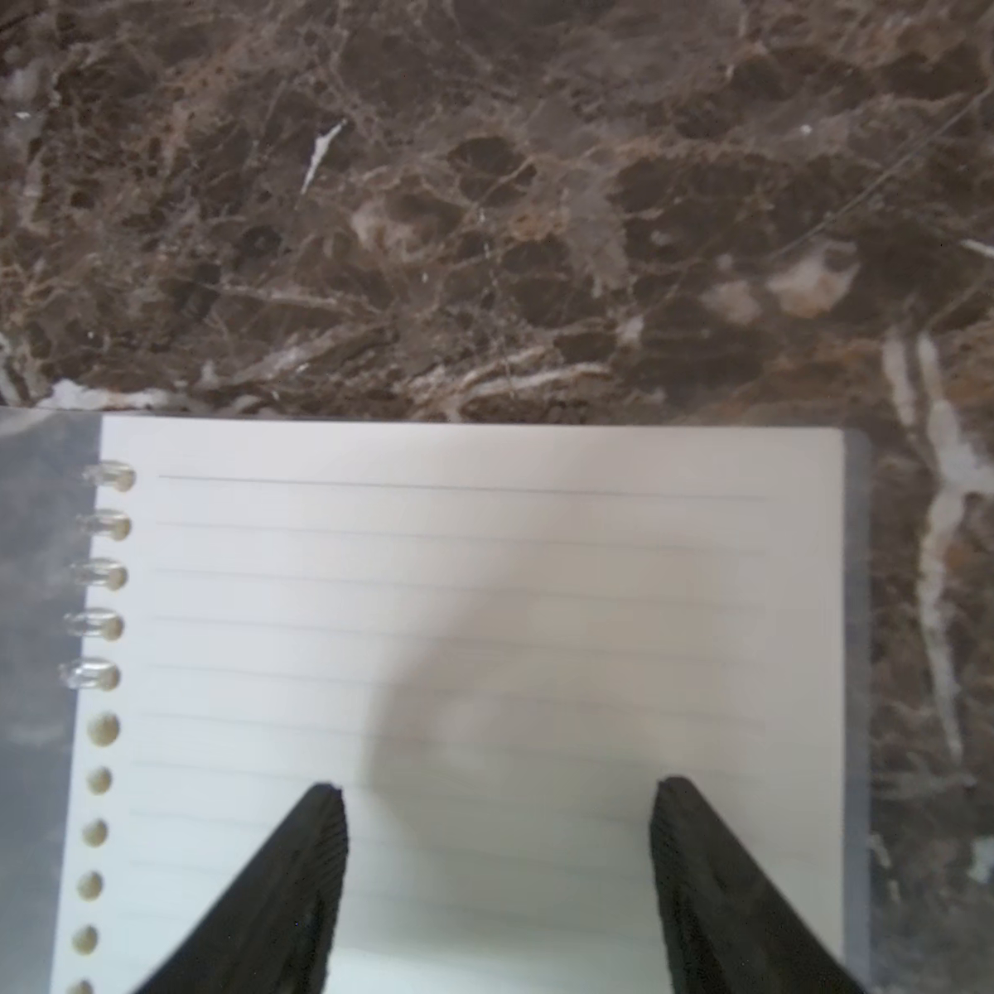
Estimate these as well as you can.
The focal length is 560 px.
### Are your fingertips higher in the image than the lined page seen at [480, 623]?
no

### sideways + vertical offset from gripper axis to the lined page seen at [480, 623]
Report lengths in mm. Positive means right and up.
[-4, 17]

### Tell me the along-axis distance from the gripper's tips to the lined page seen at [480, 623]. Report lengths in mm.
25

